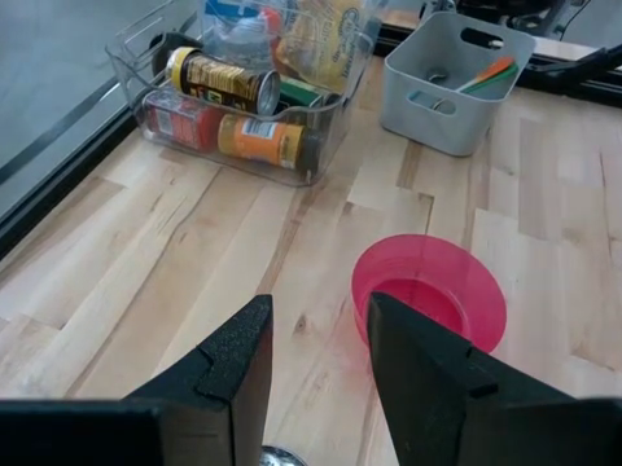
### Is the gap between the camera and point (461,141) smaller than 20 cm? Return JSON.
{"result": false}

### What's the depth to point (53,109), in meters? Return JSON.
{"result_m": 1.944}

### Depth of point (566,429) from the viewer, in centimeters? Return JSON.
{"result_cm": 4.3}

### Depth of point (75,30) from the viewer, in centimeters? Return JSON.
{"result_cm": 244.6}

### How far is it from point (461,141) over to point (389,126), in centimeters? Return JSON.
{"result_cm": 8.9}

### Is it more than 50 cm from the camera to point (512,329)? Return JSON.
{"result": false}

